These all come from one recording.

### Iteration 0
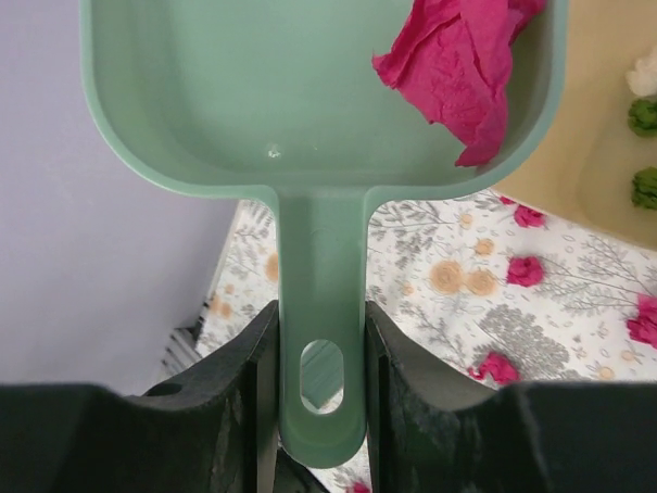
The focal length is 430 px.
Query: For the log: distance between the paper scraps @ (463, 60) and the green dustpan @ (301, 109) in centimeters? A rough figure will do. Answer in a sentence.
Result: The direct distance between the paper scraps @ (463, 60) and the green dustpan @ (301, 109) works out to 5 cm.
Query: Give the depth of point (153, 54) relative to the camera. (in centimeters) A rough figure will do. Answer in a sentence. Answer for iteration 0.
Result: The estimated depth of point (153, 54) from the camera is 14 cm.

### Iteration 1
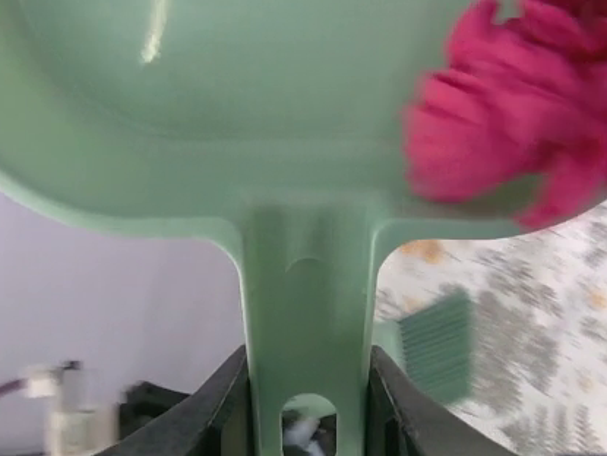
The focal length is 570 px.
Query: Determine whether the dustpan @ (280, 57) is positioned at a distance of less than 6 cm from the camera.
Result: no
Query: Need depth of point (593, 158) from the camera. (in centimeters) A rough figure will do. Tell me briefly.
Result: Point (593, 158) is at a depth of 10 cm.
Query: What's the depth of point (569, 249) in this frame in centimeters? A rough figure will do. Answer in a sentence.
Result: The distance from the camera to point (569, 249) comes out to 46 cm.
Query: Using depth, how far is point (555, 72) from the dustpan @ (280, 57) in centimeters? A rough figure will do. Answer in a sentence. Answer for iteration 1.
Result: The real-world distance between point (555, 72) and the dustpan @ (280, 57) is approximately 5 cm.
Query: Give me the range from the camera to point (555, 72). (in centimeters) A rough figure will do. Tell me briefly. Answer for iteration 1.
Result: Along the camera's viewing axis, point (555, 72) is 10 cm out.
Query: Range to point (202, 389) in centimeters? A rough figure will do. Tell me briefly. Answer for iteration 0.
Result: Point (202, 389) lies at roughly 7 cm from the camera.
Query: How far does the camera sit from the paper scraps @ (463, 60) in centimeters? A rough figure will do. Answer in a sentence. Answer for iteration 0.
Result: The paper scraps @ (463, 60) have a depth from the camera of 13 cm.
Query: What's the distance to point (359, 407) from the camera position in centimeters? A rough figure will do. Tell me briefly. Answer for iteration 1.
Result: The z-distance from the camera to point (359, 407) is 12 cm.
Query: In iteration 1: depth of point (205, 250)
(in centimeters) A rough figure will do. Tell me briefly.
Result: Point (205, 250) lies at roughly 78 cm from the camera.
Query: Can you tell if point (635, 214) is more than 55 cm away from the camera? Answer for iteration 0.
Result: no
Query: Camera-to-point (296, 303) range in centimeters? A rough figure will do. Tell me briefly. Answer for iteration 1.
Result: Point (296, 303) is at a depth of 11 cm.
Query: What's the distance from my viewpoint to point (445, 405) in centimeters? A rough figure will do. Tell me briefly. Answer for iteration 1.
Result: The depth of point (445, 405) is 56 cm.
